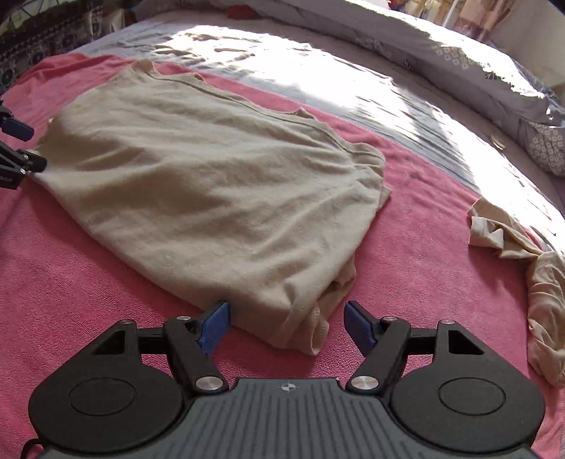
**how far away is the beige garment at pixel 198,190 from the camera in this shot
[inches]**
The camera is 7.9 in from the beige garment at pixel 198,190.

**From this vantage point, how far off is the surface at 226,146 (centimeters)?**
It's roughly 24.1 cm from the lens.

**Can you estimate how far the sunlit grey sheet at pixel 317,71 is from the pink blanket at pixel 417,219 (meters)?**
Around 0.374 m, point to point.

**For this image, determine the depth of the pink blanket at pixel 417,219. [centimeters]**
28.0 cm, roughly.

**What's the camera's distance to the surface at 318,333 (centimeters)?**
Depth: 16.9 cm.

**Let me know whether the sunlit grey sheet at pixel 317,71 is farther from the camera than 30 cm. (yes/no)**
Yes

